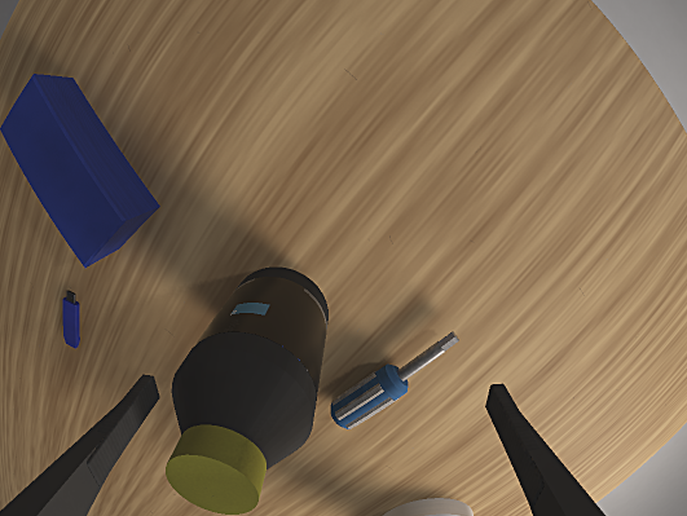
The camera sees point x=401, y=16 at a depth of 15.5 cm.
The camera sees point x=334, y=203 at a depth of 18.6 cm.
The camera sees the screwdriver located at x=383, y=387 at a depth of 19.6 cm.
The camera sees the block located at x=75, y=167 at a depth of 14.5 cm.
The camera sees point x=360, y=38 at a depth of 16.0 cm.
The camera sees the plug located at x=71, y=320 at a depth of 20.9 cm.
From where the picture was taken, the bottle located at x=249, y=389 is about 11.0 cm away.
